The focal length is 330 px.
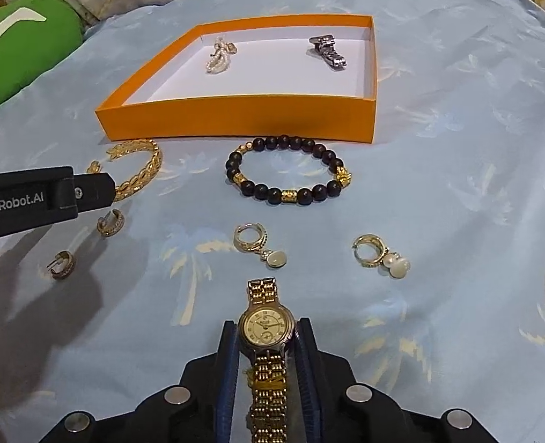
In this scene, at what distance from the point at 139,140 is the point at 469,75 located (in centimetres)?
29.1

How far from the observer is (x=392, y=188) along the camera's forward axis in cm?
17.1

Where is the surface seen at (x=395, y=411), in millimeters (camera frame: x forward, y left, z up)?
(65, -29, -44)

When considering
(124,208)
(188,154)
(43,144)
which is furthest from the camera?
(43,144)

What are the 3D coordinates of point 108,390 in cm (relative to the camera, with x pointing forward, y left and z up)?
(11.7, 7.1, -7.1)

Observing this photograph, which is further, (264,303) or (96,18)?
(96,18)

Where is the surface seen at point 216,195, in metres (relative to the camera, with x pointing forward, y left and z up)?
(0.185, 0.031, 0.015)

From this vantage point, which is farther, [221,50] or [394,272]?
[221,50]

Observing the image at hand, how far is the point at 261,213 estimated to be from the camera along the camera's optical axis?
0.172 meters

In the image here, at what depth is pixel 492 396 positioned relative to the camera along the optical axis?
0.094 meters

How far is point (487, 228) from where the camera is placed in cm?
14.4

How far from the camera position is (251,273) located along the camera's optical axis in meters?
0.148

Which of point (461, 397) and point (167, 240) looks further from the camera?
point (167, 240)

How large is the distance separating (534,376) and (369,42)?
1.068ft

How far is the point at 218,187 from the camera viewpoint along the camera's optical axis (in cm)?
18.9

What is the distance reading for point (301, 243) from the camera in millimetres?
156

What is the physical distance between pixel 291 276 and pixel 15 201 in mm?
113

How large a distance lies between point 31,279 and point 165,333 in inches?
4.26

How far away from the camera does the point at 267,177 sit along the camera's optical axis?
188 mm

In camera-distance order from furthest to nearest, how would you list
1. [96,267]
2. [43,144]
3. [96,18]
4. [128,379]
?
[96,18] > [43,144] > [96,267] > [128,379]

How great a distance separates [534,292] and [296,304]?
114mm

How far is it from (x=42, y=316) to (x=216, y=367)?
0.410 ft

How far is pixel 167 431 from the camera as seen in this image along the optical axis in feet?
0.195
